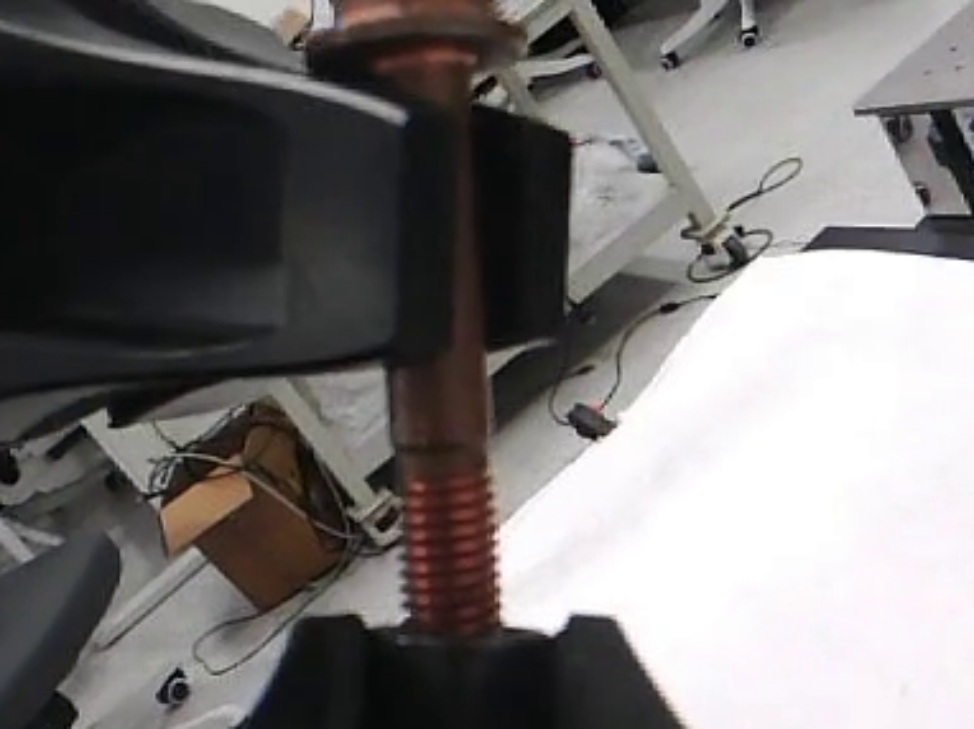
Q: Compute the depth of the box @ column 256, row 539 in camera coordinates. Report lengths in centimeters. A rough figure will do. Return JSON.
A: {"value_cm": 223}
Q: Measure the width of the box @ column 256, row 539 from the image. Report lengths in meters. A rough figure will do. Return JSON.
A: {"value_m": 0.25}
